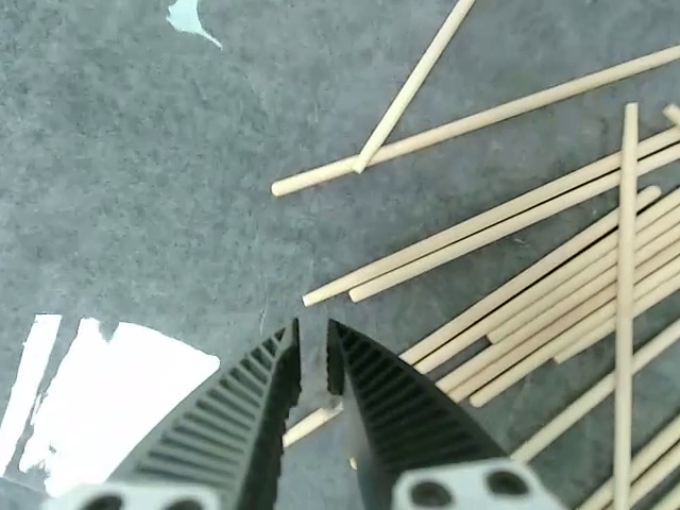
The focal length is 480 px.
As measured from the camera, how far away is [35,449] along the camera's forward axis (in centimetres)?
18.4

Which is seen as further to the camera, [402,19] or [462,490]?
[402,19]

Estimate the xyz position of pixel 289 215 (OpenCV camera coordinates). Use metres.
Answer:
(-0.015, -0.013, 0.175)

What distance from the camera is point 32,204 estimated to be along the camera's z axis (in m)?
0.168

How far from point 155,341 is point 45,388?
4.4cm

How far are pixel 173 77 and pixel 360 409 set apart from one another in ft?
0.417

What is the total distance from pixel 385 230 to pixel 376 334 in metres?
0.040

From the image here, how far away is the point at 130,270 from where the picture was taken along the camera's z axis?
0.175 metres

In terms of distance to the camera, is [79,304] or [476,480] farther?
[79,304]

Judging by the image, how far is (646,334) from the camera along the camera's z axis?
0.193 metres

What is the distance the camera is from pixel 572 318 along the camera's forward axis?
0.187 meters

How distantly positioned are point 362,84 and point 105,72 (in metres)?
0.086

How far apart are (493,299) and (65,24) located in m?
0.176

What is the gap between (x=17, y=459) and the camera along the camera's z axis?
0.184 meters

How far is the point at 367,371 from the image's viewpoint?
10.9cm

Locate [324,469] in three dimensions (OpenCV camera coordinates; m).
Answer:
(-0.003, 0.087, 0.194)

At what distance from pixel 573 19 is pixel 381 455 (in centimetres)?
16.1

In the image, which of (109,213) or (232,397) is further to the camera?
(109,213)

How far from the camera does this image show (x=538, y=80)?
6.70 inches

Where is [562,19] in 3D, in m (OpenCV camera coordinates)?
(0.080, -0.080, 0.167)

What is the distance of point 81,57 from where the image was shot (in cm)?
16.1
